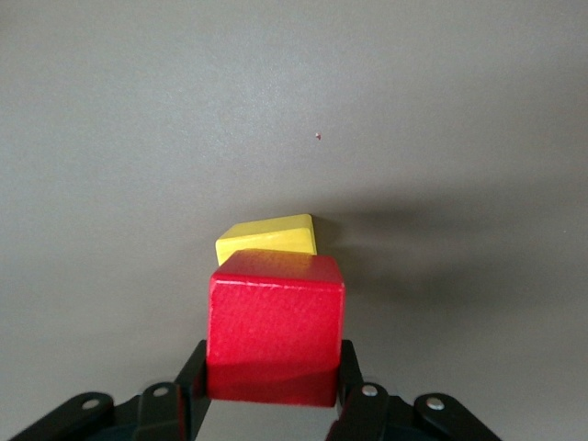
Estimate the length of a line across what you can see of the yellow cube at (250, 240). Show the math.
True span ≈ 5.3 cm
Edge pixels: (215, 244), (314, 233)
Apparent span = sqrt((314 - 215)^2 + (244 - 233)^2) = 100 px
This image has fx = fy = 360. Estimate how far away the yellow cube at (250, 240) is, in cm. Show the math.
Distance from the camera = focal length * true span / apparent span = 360 * 5.3 / 100 = 19.1 cm
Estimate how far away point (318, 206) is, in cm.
22.0
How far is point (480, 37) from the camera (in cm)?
19.9
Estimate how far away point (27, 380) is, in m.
0.25
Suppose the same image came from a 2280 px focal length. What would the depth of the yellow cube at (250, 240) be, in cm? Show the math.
Distance from the camera = focal length * true span / apparent span = 2280 * 5.3 / 100 = 120.8 cm
